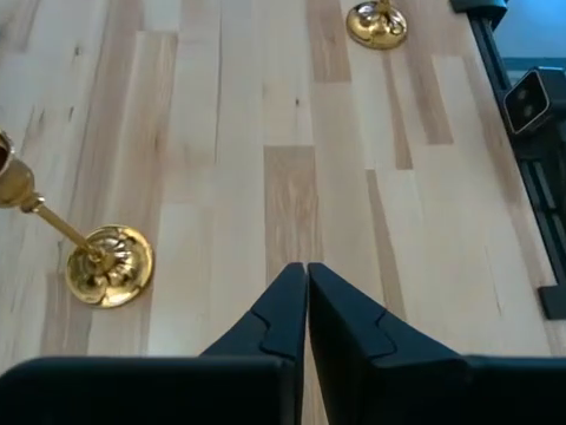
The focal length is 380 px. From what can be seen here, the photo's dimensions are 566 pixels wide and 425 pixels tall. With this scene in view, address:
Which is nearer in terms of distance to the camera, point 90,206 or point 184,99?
point 90,206

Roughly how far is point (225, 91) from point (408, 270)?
23.9 cm

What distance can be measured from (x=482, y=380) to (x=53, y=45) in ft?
1.578

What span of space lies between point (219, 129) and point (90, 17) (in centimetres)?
21.1

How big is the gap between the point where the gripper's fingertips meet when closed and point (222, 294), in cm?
19.6

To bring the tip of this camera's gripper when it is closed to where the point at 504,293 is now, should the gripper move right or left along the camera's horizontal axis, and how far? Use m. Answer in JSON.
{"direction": "right", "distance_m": 0.168}

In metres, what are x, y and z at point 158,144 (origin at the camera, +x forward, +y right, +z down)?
(0.347, -0.114, -0.062)

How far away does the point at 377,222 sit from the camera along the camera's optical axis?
0.325m

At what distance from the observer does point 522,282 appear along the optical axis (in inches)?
12.17

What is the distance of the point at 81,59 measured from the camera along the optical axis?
1.266ft

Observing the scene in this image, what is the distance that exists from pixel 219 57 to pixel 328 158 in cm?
16.2

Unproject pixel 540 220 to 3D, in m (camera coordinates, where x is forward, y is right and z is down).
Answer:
(0.332, 0.222, 0.007)

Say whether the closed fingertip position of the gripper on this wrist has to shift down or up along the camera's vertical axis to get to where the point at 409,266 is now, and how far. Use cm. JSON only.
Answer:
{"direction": "down", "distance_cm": 2.3}

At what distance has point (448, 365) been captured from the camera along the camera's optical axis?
0.036 m

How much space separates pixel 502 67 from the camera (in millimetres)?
404

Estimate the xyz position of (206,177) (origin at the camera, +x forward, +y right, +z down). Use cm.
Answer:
(33.5, -6.7, -3.1)

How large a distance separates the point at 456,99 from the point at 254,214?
0.778 ft

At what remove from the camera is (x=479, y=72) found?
402 millimetres

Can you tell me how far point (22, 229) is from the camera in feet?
1.004

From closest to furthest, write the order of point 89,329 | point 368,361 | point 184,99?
point 368,361 < point 89,329 < point 184,99

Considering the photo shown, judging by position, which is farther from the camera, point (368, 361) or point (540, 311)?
point (540, 311)

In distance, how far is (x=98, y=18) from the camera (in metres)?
0.411

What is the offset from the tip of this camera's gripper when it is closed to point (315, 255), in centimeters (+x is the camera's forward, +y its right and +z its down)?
(20.1, 1.9, 1.5)

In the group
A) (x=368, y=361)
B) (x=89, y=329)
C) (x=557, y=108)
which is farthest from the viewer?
(x=557, y=108)

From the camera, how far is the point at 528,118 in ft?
1.113

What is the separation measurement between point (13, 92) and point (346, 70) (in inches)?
13.04
